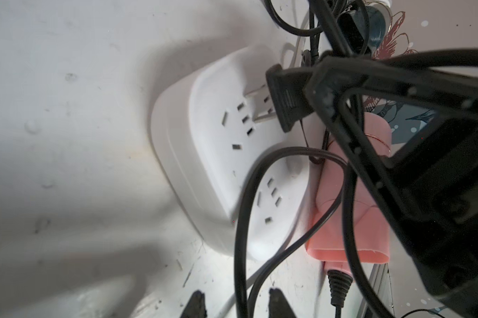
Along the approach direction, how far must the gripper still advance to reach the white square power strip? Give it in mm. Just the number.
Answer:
28
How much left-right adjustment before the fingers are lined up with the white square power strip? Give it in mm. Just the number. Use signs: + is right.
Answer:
-9
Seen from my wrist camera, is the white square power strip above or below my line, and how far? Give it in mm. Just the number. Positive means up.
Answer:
56
